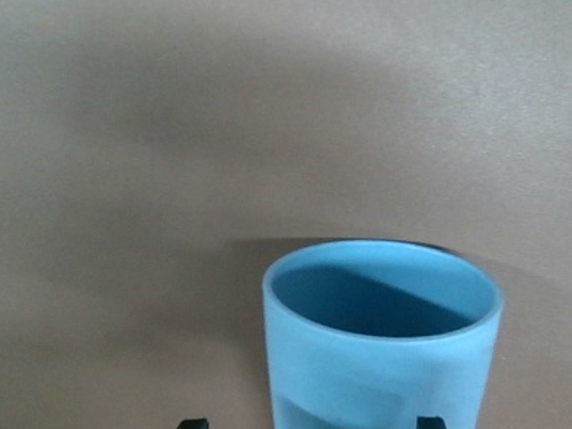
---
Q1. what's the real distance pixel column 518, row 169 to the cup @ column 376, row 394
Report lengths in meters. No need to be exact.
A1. 0.11 m.

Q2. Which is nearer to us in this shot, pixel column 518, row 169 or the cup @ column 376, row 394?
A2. The cup @ column 376, row 394.

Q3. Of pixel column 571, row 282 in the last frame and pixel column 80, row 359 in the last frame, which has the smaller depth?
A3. Pixel column 571, row 282 in the last frame.

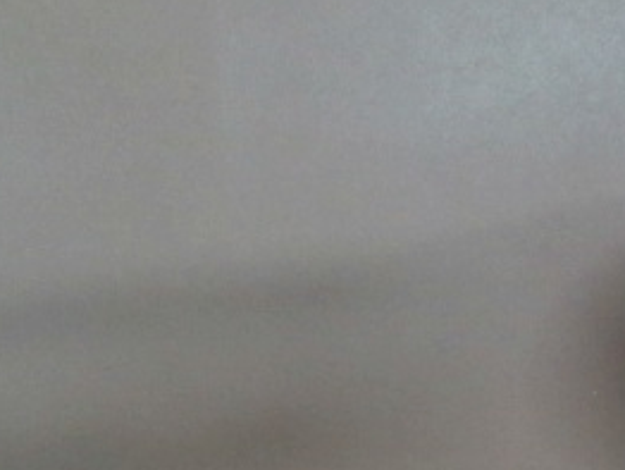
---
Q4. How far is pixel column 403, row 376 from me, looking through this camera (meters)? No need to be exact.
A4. 0.61 m.

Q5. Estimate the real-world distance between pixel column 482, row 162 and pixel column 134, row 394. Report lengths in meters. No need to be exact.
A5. 0.28 m.

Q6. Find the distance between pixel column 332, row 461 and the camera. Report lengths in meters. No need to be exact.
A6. 0.62 m.

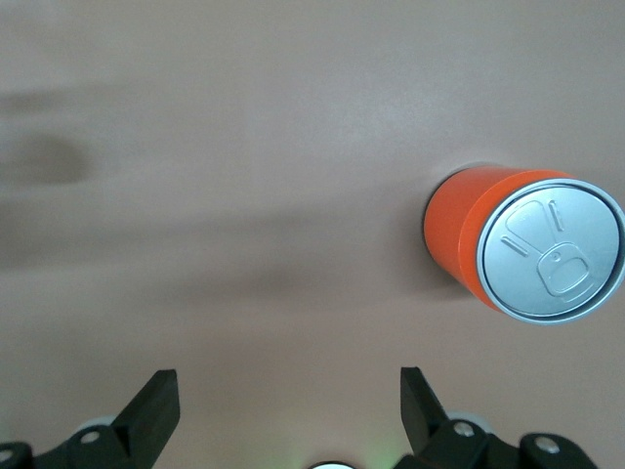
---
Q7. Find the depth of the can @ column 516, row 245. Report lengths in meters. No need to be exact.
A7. 0.40 m.

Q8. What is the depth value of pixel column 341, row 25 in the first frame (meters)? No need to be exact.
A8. 0.20 m.

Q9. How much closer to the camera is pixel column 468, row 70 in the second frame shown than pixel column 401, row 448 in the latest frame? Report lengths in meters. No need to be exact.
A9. 0.10 m.

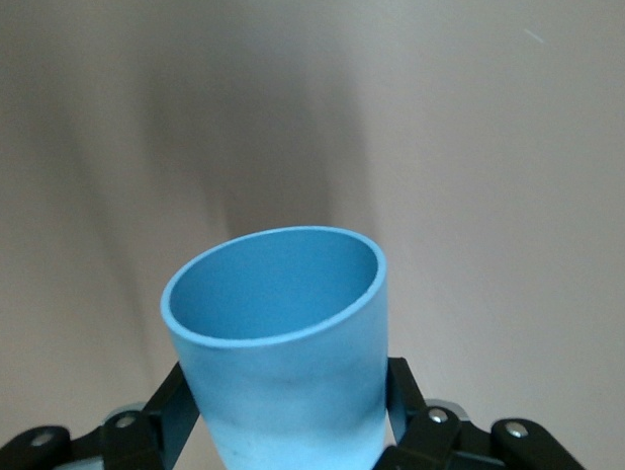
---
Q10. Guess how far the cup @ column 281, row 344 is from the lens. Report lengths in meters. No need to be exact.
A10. 0.11 m.

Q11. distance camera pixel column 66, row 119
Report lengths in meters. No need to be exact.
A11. 0.26 m.

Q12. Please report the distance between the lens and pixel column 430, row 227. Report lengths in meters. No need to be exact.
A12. 0.25 m.

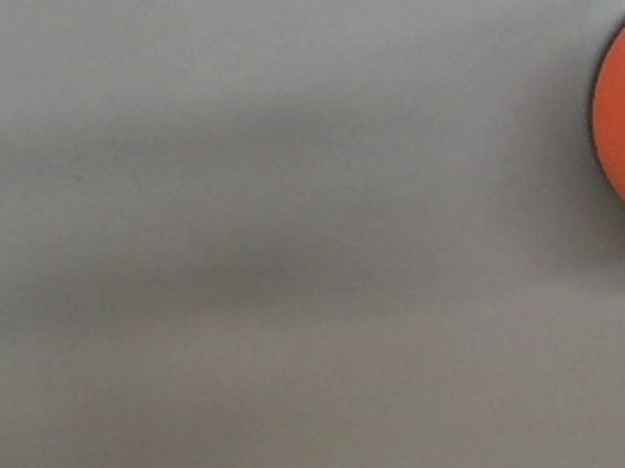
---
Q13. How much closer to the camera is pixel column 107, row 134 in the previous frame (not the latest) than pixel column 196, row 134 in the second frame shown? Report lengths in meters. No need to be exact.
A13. 0.35 m.

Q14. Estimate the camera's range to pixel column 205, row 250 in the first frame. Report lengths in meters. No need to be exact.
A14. 0.22 m.

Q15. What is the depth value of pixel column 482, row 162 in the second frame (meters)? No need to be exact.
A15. 0.59 m.

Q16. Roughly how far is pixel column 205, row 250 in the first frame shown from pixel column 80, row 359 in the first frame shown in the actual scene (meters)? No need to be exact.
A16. 0.07 m.

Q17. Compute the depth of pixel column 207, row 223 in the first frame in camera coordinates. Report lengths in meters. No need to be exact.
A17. 0.22 m.

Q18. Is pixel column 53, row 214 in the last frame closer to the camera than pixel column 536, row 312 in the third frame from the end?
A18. No.

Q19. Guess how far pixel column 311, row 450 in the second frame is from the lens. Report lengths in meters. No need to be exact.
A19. 0.62 m.

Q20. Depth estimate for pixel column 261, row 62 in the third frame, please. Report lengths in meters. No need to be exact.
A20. 0.57 m.

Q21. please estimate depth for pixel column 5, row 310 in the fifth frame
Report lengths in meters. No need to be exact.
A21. 0.67 m.

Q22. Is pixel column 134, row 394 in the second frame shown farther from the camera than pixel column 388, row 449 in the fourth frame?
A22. Yes.

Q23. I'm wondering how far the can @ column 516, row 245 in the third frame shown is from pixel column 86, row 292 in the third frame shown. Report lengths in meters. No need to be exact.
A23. 0.67 m.

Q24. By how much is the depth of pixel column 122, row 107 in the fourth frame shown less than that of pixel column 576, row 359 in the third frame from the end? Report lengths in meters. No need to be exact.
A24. 0.39 m.

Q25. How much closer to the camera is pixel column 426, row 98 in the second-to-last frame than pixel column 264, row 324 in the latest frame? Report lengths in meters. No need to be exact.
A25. 0.42 m.

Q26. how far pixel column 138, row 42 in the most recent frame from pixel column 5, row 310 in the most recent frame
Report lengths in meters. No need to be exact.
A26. 0.23 m.

